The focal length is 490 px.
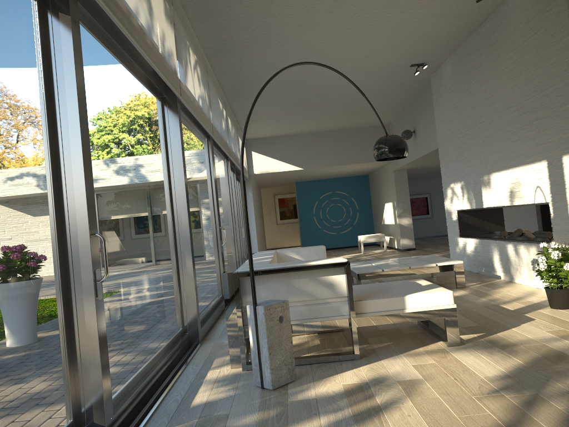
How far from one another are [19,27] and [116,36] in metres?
0.95

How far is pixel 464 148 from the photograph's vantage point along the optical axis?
6754mm

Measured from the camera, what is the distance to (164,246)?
3771 millimetres

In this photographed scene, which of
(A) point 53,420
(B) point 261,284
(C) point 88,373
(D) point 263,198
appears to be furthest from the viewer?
(D) point 263,198

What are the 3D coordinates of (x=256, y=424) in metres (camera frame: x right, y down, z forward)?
(-0.13, 1.03, 2.33)

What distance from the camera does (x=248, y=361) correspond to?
3.45m

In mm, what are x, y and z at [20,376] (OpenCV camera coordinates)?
(-977, 626, 1822)

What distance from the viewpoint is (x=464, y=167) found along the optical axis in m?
6.82

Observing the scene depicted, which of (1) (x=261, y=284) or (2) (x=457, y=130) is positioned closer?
(1) (x=261, y=284)

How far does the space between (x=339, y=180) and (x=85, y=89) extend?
1306 centimetres

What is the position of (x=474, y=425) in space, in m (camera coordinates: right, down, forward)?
(0.81, 0.92, 2.09)

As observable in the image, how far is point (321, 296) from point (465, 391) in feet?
3.63

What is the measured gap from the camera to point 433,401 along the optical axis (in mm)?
2388

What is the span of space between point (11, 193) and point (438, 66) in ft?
22.3

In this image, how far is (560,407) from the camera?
2.18 meters

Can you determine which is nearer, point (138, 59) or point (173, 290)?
point (138, 59)

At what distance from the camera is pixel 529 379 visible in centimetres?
256

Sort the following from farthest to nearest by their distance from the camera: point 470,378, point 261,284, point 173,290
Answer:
point 173,290
point 261,284
point 470,378

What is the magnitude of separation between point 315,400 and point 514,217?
8690 mm

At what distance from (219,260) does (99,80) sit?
3504mm

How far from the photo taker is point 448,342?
329 centimetres

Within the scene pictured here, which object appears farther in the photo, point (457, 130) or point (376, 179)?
point (376, 179)

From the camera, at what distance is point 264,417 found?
7.89 ft
